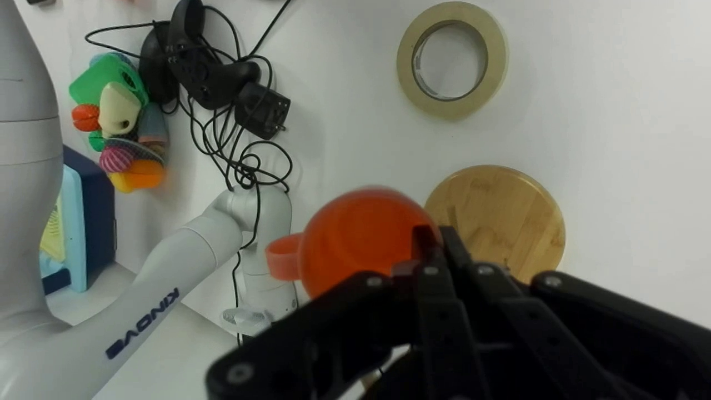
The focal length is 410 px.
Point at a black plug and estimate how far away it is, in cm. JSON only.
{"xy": [260, 108], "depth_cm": 51.8}
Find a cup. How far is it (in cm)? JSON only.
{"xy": [355, 239], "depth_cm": 17.5}
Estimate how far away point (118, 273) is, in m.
0.814
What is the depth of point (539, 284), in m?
0.120
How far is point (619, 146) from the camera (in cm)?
39.7
